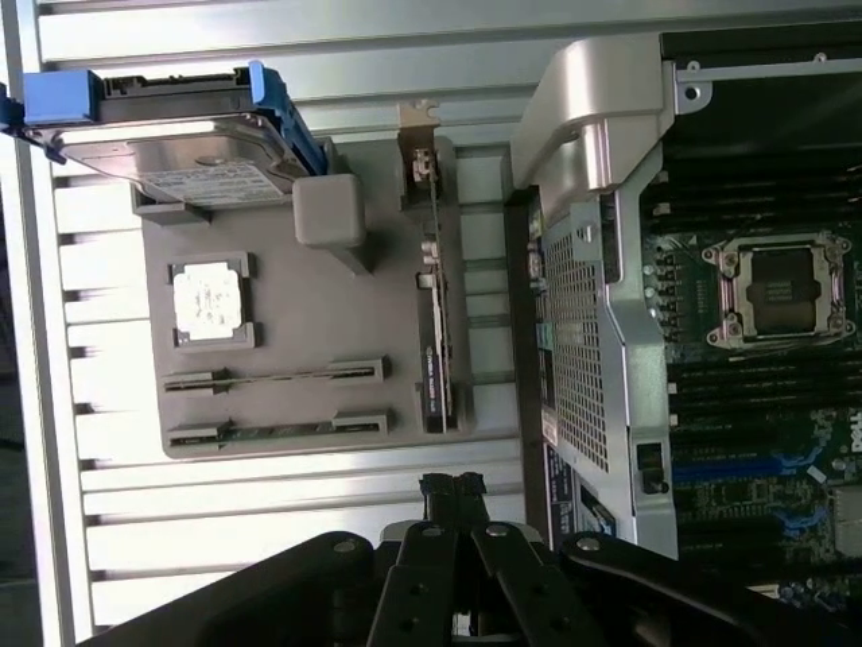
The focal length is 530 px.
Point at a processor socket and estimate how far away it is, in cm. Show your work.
Pixel: (779, 282)
Opposite edges: (719, 295), (844, 286)
Size in the image = sqrt((844 - 719)^2 + (295 - 286)^2) = 125 px
Real size ≈ 8.6 cm
Depth = focal length * real size / size in the image = 530 * 8.6 / 125 = 36.5 cm
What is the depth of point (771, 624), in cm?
7.7
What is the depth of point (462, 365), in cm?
36.8
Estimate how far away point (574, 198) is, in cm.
24.4
